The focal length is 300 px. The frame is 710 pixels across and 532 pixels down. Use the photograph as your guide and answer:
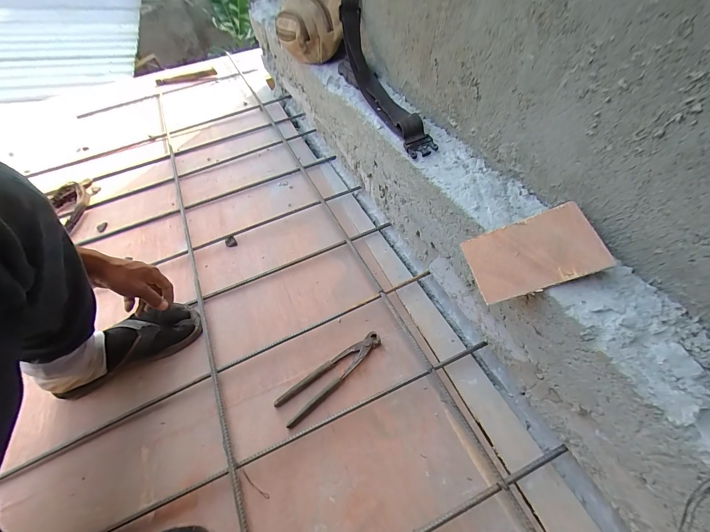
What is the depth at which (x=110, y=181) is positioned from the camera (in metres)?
0.93

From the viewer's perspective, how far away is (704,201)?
253 millimetres

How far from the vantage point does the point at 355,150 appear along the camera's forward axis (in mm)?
674

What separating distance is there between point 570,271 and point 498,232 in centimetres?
8.4

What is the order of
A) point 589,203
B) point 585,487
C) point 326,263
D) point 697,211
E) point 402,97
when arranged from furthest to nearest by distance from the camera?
point 326,263, point 402,97, point 585,487, point 589,203, point 697,211

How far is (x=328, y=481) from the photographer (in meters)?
0.47

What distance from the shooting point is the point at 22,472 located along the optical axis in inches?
19.04

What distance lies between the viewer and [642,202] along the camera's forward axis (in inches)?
11.49

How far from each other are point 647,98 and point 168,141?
1.17 meters

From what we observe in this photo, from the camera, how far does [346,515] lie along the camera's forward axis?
447mm

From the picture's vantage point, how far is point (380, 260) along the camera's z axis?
27.42 inches

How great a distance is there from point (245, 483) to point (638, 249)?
602 mm

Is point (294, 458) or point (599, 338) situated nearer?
point (599, 338)

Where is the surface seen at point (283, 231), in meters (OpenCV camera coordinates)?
(-0.184, -0.088, 0.784)

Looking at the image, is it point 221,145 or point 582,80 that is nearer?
point 582,80

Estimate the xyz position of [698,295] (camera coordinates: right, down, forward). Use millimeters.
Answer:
(319, 27, 283)

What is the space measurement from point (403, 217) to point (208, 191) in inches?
24.30

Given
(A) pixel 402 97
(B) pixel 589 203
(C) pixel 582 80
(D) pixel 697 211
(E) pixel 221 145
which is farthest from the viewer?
(E) pixel 221 145

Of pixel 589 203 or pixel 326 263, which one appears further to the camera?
pixel 326 263

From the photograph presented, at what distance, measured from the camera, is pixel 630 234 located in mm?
315

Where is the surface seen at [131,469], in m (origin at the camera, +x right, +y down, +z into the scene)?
(-0.366, 0.334, 0.499)

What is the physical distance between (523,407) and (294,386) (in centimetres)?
39.5

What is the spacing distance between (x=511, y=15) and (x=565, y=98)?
11.1 cm
